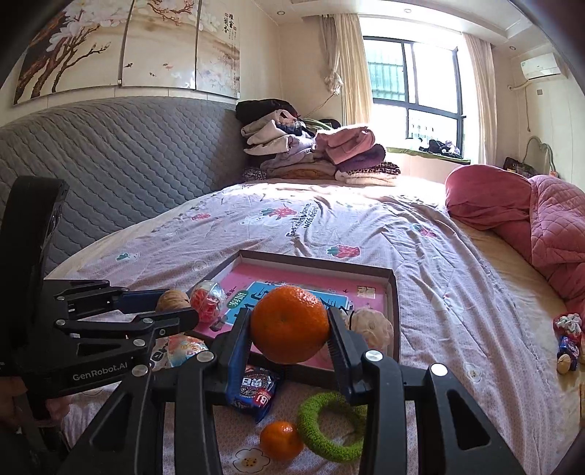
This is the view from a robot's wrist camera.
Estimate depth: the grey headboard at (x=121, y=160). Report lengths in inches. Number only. 24.9
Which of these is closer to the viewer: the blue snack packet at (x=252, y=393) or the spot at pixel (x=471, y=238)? blue snack packet at (x=252, y=393)
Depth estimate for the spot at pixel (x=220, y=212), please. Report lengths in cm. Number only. 74.3
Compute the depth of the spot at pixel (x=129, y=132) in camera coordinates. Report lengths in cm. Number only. 63.9
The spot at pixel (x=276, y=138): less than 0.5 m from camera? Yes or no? no
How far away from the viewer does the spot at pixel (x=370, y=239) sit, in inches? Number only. 21.2
